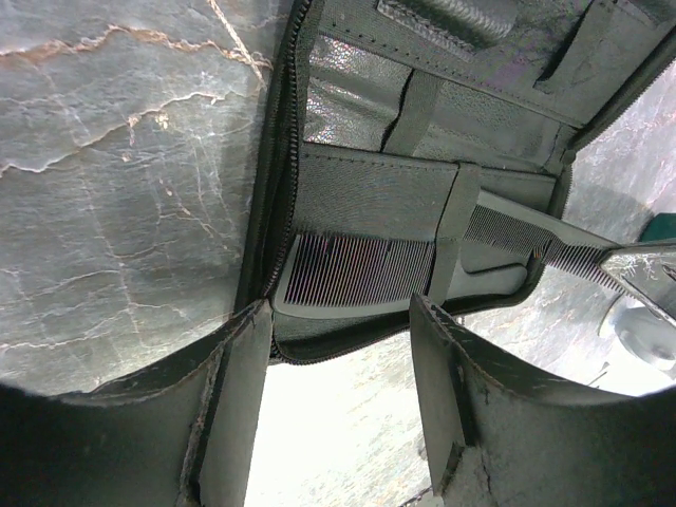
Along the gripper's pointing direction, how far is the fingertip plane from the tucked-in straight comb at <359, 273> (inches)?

~0.9in

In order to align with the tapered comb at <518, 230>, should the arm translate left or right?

right

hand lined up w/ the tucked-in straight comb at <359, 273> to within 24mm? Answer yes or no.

yes

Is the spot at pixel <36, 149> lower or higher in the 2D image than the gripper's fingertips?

higher

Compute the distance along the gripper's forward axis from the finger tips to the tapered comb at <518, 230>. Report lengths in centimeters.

~8.8cm

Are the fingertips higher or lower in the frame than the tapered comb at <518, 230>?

lower

